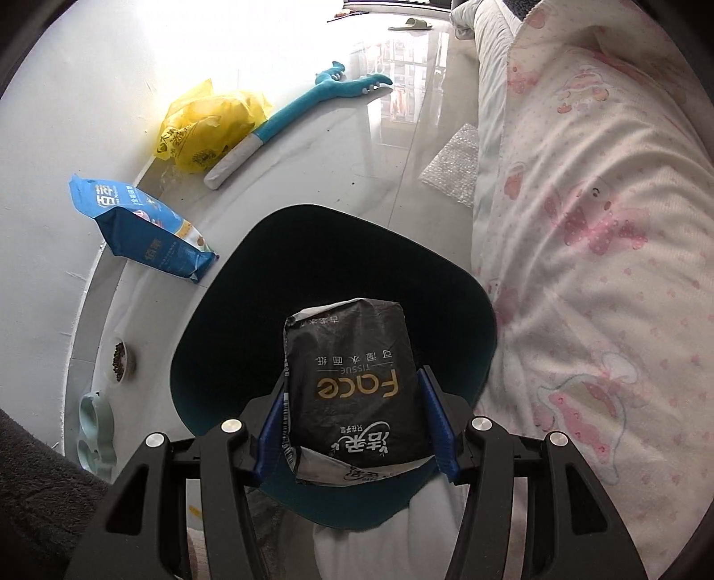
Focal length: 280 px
**Question:** What's the z-distance of the black tissue pack seen at [352, 383] from the camera?
a: 10.1 centimeters
b: 5.1 centimeters
**Answer:** a

**Question:** Which one is more in the foreground, the dark teal trash bin seen at [250, 285] or the spot at [480, 292]?
a: the dark teal trash bin seen at [250, 285]
b: the spot at [480, 292]
**Answer:** b

**Question:** Which one is more in the foreground, the spot at [559, 353] or the spot at [144, 281]?
a: the spot at [559, 353]
b: the spot at [144, 281]
**Answer:** a

**Question:** The spot at [131, 281] or the spot at [382, 263], which one's closer?
a: the spot at [131, 281]
b: the spot at [382, 263]
**Answer:** b

**Question:** I want to know how far the spot at [245, 289] is from the camera.
a: 23.5 centimeters
b: 35.9 centimeters
**Answer:** a

**Question:** Next, the distance between the dark teal trash bin seen at [250, 285] and the black tissue pack seen at [352, 383].
a: 17.3 centimeters
b: 10.3 centimeters
**Answer:** a

**Question:** What distance separates the spot at [306, 251] from the camera?
a: 12.4 centimeters
b: 3.0 centimeters
c: 6.1 centimeters
d: 25.1 centimeters
**Answer:** d

**Question:** Give the 3D distance separating the spot at [245, 289] and the spot at [306, 251].
a: 1.0 centimeters
b: 6.7 centimeters
c: 1.8 centimeters
d: 3.5 centimeters
**Answer:** b

